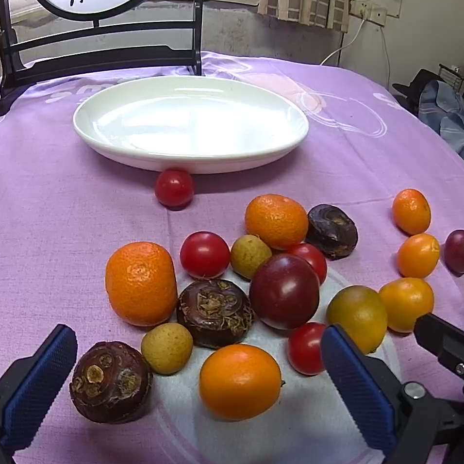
**Tracing a straight line with your finger from the small orange fruit located at (276, 220) toward the red tomato located at (203, 250), do you move left or right?
a. right
b. left**
b. left

**Moving the center of a region of interest from the red tomato located at (203, 250) over to the small orange fruit located at (276, 220), is the horizontal move to the right or left?
a. left
b. right**
b. right

